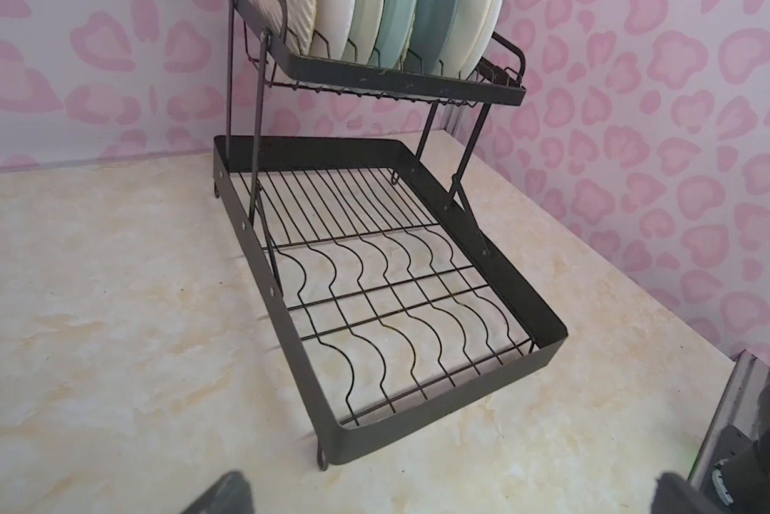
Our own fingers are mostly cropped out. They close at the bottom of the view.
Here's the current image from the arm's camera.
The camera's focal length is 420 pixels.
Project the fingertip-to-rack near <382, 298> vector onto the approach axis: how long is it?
The rack near <382, 298> is 376 millimeters ahead.
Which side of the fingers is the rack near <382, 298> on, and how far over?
72 millimeters left or so.
